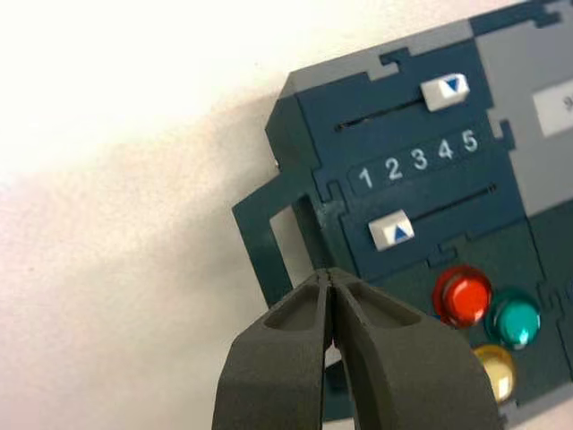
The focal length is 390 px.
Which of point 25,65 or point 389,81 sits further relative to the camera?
point 25,65

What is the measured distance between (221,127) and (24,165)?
0.127m

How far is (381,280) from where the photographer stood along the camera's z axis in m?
0.195

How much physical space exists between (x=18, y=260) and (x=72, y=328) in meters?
0.055

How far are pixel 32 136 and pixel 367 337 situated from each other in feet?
0.843

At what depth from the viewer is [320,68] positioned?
0.188 meters

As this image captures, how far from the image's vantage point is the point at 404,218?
189mm

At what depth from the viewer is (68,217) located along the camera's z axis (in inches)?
10.14

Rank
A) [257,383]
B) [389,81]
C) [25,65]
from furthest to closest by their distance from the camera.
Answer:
1. [25,65]
2. [389,81]
3. [257,383]

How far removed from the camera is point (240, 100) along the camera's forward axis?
26.9 cm

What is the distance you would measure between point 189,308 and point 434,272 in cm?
16.4

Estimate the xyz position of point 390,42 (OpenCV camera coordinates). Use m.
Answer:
(0.053, -0.087, 0.192)

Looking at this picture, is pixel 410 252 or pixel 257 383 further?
pixel 410 252

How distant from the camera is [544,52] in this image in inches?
8.06

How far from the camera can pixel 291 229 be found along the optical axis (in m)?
0.275

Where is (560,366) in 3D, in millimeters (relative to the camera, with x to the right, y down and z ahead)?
(157, 87, 212)

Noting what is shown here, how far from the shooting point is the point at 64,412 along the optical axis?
10.32 inches

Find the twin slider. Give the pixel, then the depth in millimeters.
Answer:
(444, 92), 181 millimeters
